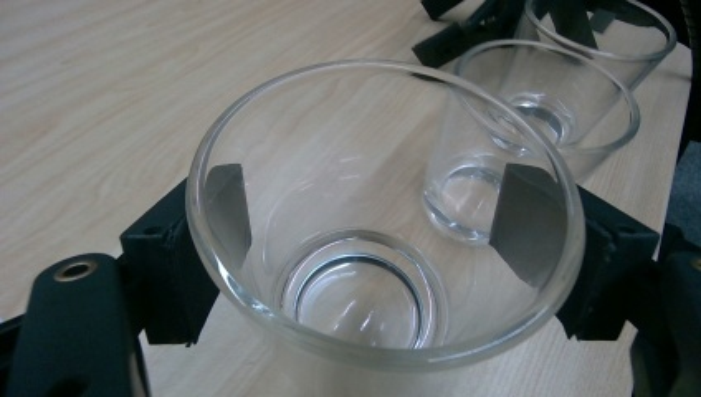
Say which is more distant from the camera: the spot at [126, 187] or the spot at [235, 333]. Use a full sentence.
Checking the spot at [126, 187] against the spot at [235, 333], the farther from the camera turns out to be the spot at [126, 187].

How far from the camera would you say the spot at [237, 323] is? Use a full sentence.
The spot at [237, 323] has a depth from the camera of 16.8cm.

How far back from the lens is the spot at [38, 75]? Use a full sentence.
In camera coordinates, the spot at [38, 75] has a depth of 27.1cm.

What depth would a depth sensor at the camera report for the spot at [675, 123]? Use a full sentence.
Looking through the camera, the spot at [675, 123] is about 27.2cm away.

So how far away from us is the spot at [548, 19] in this picture? Use a full sentence.
The distance from the camera to the spot at [548, 19] is 21.8cm.

what depth is the spot at [101, 189] at
Use a full sentence.
From the viewpoint of this photo, the spot at [101, 189] is 21.1cm away.

